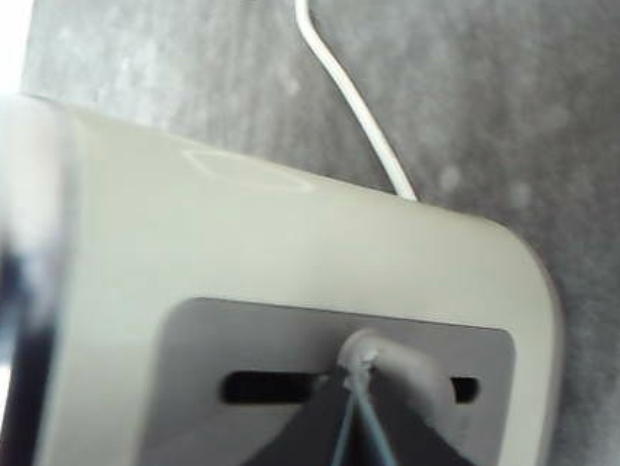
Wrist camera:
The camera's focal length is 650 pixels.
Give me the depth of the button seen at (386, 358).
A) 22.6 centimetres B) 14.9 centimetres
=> B
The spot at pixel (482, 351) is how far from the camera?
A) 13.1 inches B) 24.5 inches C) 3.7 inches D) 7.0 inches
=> D
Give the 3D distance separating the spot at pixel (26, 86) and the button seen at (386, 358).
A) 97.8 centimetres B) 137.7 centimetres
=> A
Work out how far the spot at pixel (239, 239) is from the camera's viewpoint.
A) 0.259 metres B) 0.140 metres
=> B
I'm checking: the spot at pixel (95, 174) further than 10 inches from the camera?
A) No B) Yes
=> A
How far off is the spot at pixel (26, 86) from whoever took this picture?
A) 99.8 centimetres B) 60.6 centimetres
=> A
